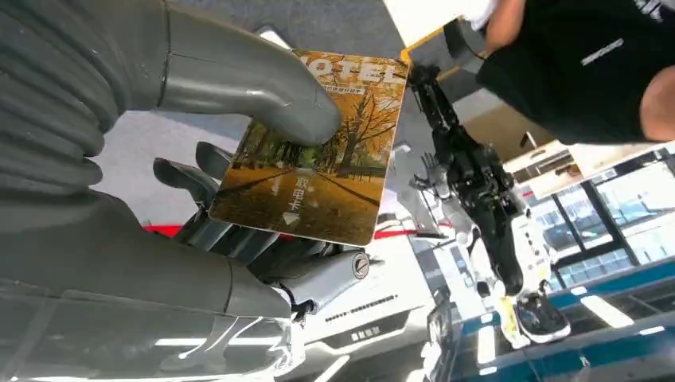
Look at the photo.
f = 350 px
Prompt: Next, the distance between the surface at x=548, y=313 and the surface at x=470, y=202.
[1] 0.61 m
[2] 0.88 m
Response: [2]

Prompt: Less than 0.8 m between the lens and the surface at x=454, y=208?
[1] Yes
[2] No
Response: [2]

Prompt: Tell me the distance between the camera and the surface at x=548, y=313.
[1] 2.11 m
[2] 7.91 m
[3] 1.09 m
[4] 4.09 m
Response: [1]

